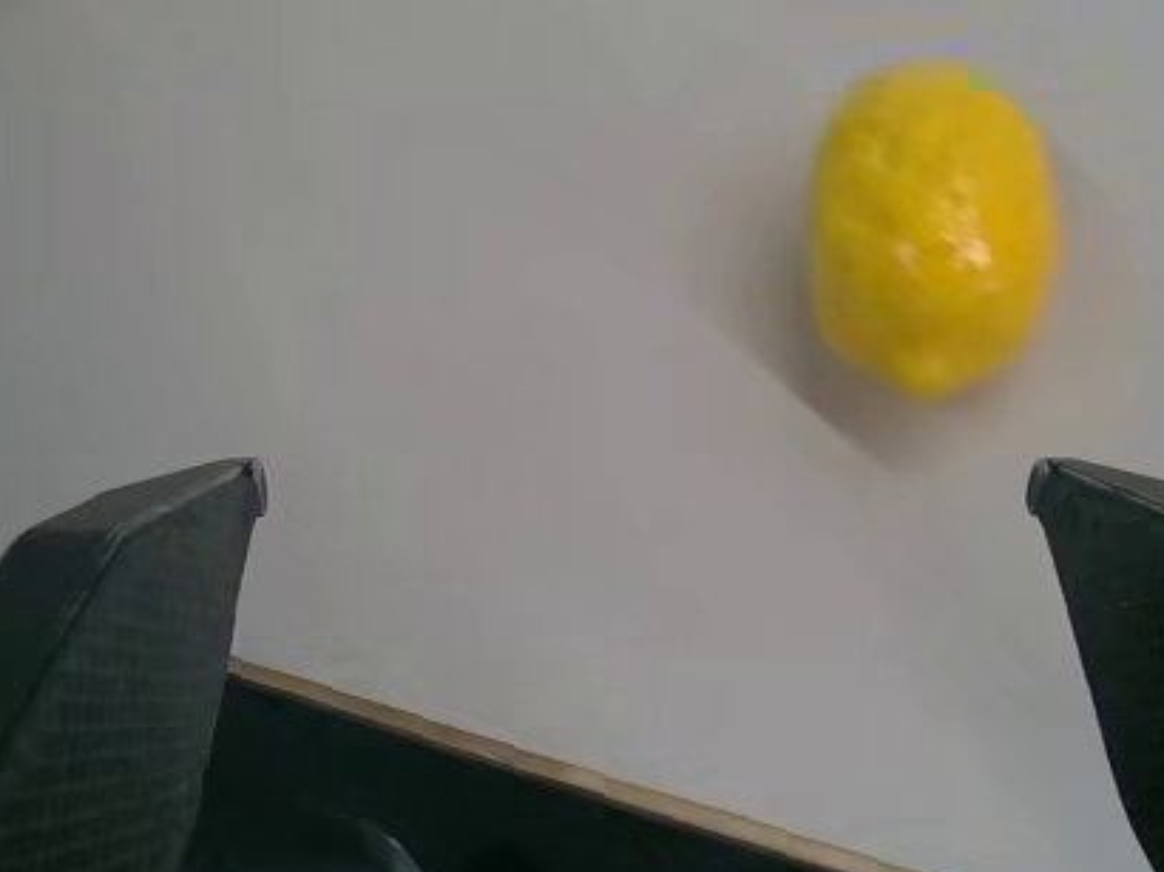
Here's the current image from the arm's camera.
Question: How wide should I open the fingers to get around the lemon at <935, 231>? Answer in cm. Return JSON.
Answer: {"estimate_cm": 4.9}

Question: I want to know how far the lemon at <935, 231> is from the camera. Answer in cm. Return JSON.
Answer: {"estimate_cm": 21.2}

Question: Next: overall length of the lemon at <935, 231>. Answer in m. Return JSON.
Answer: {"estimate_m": 0.070}

